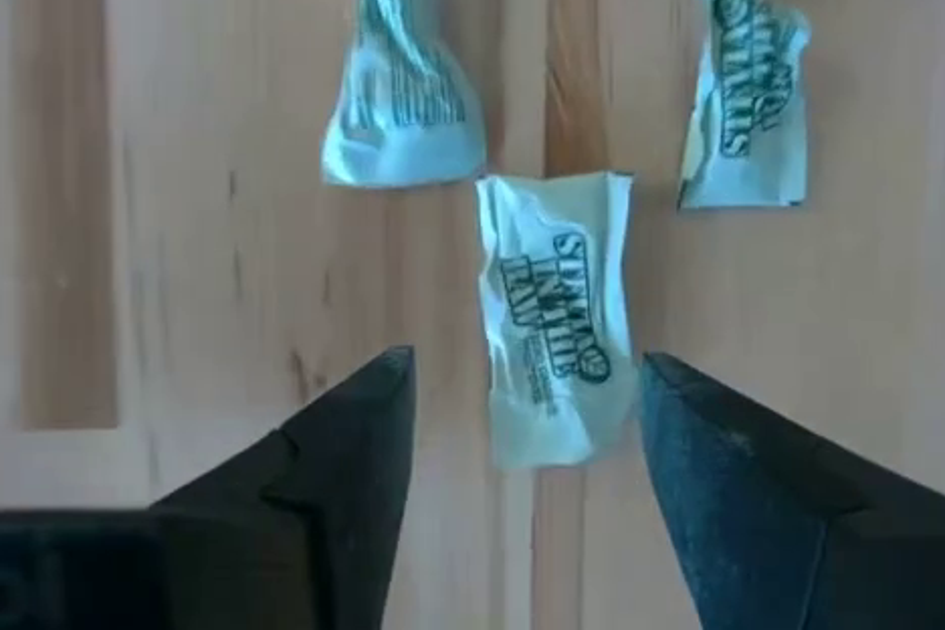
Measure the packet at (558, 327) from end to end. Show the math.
True size ≈ 5.9 cm
Opposite edges: (554, 180), (563, 463)
Size in pixels = sqrt((563 - 554)^2 + (463 - 180)^2) = 283 px
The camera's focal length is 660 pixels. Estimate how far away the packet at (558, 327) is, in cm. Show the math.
Distance from the camera = focal length * true size / size in pixels = 660 * 5.9 / 283 = 13.8 cm
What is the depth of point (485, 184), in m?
0.136
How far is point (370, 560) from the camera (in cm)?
7.8
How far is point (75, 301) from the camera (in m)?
0.134
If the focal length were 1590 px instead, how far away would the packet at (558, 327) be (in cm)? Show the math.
Distance from the camera = focal length * true size / size in pixels = 1590 * 5.9 / 283 = 33.1 cm
